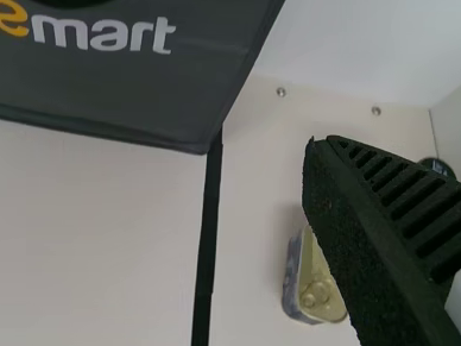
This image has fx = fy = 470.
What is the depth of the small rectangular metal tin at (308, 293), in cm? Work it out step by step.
Actual size ≈ 8.6 cm
Endpoints: (288, 247), (321, 322)
Size in the image = sqrt((321 - 288)^2 + (322 - 247)^2) = 82 px
Distance = focal length * actual size / size in the image = 470 * 8.6 / 82 = 49.3 cm
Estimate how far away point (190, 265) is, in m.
0.502
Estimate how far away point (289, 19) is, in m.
0.549
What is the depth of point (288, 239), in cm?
53.7
